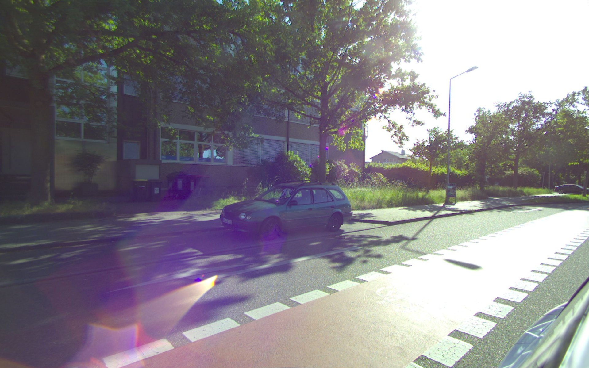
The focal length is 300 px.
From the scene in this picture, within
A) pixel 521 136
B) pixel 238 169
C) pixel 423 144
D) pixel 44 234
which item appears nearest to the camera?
pixel 44 234

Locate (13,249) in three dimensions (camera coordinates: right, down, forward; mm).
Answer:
(-5419, 1294, 5947)

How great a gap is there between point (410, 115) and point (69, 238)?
15.5 m

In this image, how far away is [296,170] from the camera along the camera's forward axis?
1834 cm

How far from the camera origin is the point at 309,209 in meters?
8.51

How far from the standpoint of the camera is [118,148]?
1775 centimetres

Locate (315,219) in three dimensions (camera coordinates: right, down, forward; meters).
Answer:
(0.71, 1.07, 8.70)

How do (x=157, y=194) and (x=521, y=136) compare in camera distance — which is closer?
(x=157, y=194)

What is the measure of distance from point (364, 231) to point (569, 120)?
3219 centimetres

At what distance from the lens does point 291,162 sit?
1796cm

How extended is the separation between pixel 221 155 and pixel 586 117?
35.0m

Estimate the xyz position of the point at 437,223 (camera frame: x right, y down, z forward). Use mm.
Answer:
(5389, 1512, 11179)

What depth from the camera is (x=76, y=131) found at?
17363 millimetres

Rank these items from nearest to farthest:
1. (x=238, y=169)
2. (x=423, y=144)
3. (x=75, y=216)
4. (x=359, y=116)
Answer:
(x=75, y=216)
(x=359, y=116)
(x=238, y=169)
(x=423, y=144)

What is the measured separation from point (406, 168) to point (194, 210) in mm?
21914

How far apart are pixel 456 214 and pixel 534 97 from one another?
34.0m

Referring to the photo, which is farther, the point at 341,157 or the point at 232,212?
the point at 341,157

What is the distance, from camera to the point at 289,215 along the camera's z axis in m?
8.05

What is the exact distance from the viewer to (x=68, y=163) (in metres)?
15.7

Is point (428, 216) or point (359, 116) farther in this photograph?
point (359, 116)

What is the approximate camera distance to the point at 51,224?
7.96m

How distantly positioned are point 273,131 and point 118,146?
435 inches

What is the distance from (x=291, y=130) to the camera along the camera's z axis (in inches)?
1009
